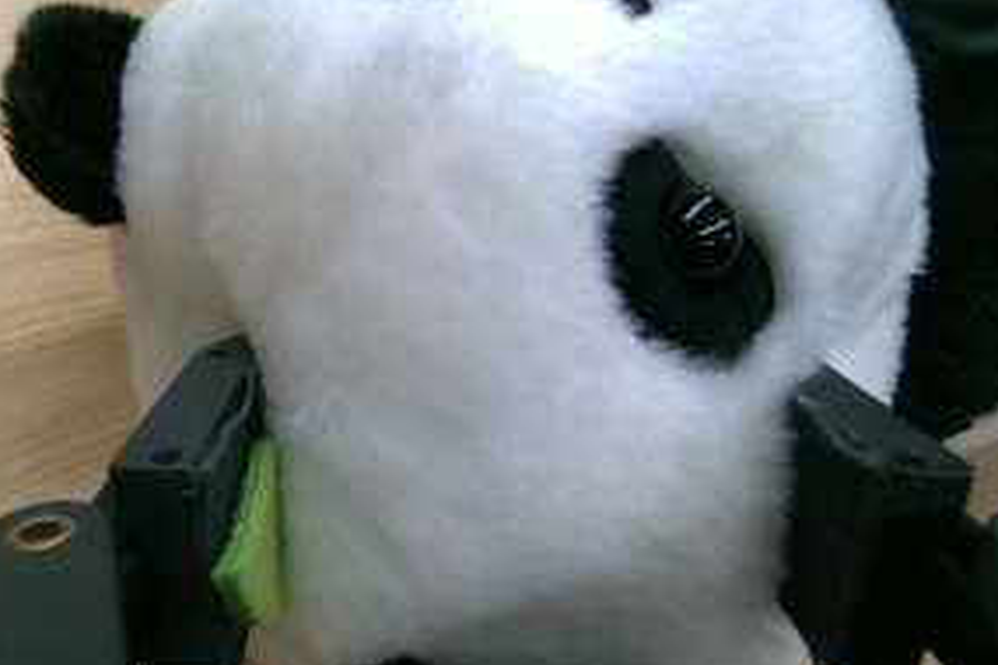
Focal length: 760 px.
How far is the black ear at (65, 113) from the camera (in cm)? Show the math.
True size ≈ 3.0 cm
Edges: (59, 205), (74, 3)
Size in pixels = √((74 − 59)² + (205 − 3)²) = 203 px
Depth = focal length × true size ÷ size in pixels = 760 × 3.0 ÷ 203 = 11.2 cm
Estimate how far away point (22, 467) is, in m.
0.132
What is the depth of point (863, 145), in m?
0.088
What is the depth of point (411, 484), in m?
0.092
